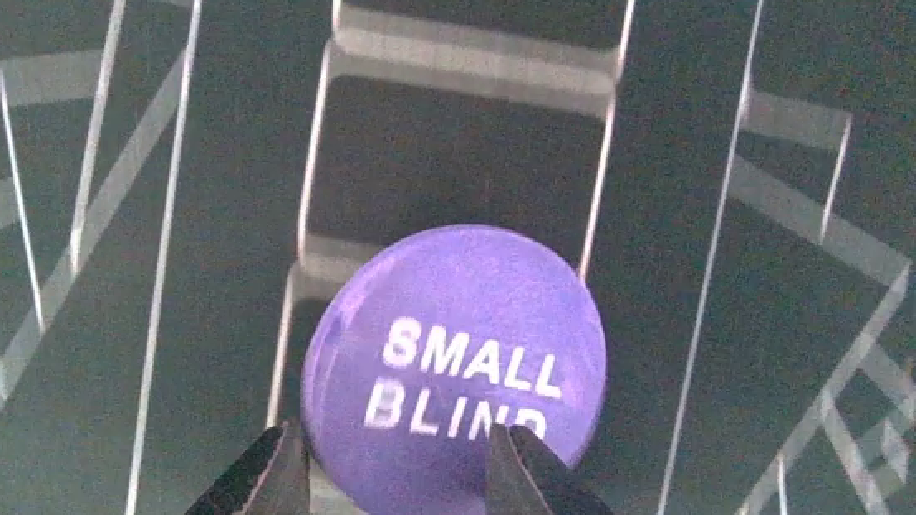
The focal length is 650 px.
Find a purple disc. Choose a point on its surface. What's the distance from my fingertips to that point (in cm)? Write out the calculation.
Where the fingertips would meet: pixel (398, 457), depth ≈ 9.6 cm
Purple disc: pixel (464, 330), depth ≈ 9.0 cm
Ahead = object depth − fingertip depth = 9.0 − 9.6 = -0.6 cm
Right of the fingertips ≈ 0.9 cm
Down from the fingertips ≈ -2.0 cm
Total distance = √(ahead² + right² + down²) = √((-0.6)² + 0.9² + (-2.0)²) = 2.3 cm
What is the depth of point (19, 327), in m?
0.101
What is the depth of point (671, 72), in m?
0.100
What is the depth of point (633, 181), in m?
0.101
